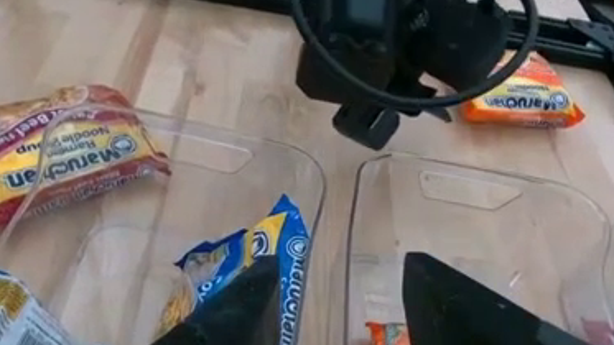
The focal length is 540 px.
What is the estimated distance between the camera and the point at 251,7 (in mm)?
608

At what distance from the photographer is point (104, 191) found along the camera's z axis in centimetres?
40.3

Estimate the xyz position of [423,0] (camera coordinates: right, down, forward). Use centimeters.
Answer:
(8.1, -11.9, 37.4)

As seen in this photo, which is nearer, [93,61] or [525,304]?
[525,304]

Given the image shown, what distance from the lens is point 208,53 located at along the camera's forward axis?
0.542 m

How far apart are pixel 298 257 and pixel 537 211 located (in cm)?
28.9

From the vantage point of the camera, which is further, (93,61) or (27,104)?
(93,61)

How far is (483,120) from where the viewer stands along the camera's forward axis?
0.536 meters

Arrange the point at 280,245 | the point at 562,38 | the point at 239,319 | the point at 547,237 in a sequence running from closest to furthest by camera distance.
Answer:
1. the point at 239,319
2. the point at 280,245
3. the point at 547,237
4. the point at 562,38

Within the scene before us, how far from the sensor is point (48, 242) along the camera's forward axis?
0.368 m

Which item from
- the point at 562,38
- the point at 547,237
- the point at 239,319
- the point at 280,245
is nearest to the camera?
the point at 239,319

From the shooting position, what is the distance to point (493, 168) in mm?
514

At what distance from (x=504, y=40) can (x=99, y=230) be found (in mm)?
317

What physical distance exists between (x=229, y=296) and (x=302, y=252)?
21.4 centimetres

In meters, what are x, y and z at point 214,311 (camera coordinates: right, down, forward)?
(-0.013, 0.020, 0.077)

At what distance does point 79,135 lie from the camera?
393mm

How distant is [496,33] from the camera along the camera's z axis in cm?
36.6

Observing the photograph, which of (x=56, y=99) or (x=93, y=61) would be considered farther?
(x=93, y=61)

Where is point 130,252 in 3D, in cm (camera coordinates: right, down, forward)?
(-12.7, 5.7, 37.7)

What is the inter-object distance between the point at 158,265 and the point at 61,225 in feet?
0.253

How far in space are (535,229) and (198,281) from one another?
0.305 metres

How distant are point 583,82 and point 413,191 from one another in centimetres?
31.6

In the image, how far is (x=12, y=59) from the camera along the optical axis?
1.581 ft
